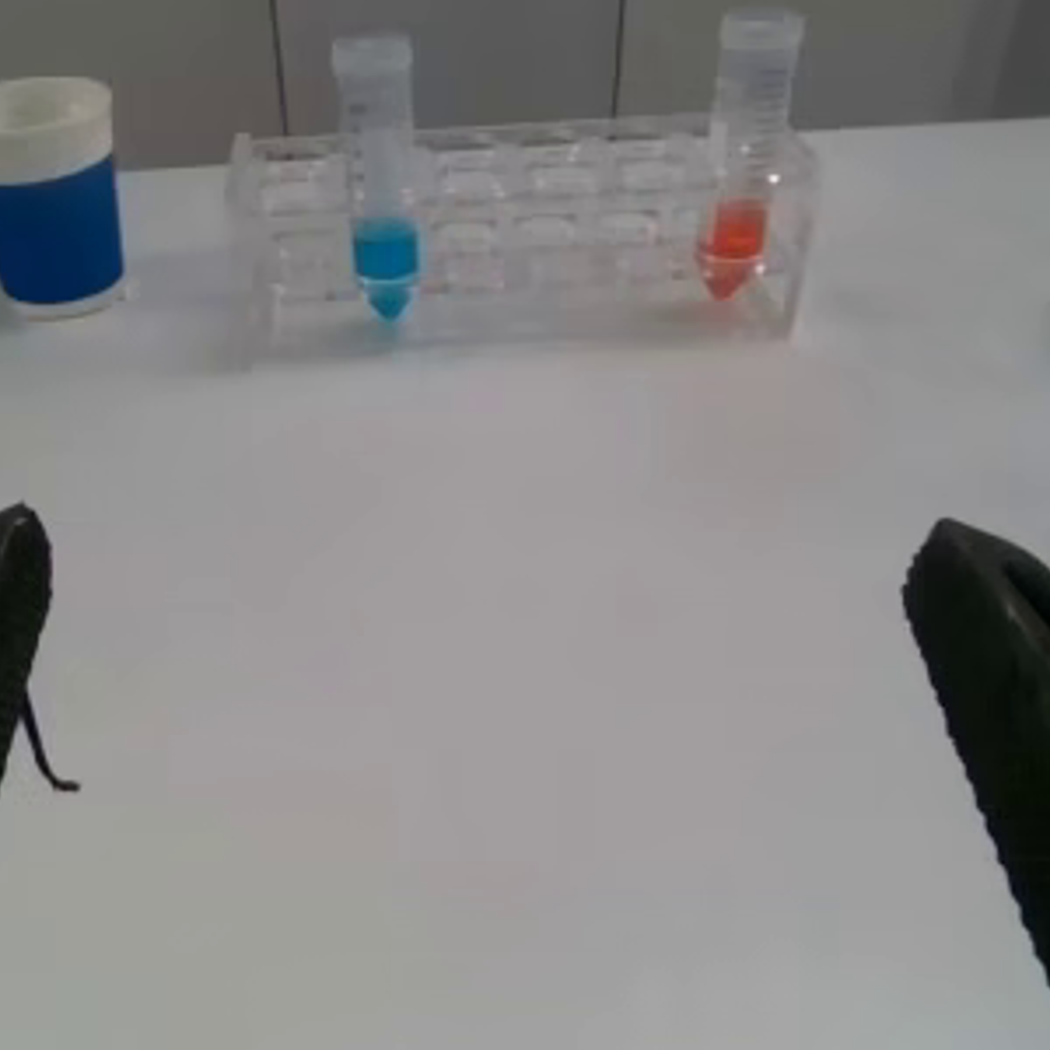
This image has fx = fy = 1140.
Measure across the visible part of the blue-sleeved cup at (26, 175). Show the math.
True span ≈ 10.7 cm
Edge pixels: (20, 82), (37, 316)
Span in the image = √((37 − 20)² + (316 − 82)²) = 235 px
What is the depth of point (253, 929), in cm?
28.4
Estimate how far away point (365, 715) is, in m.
0.335
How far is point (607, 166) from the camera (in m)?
0.473
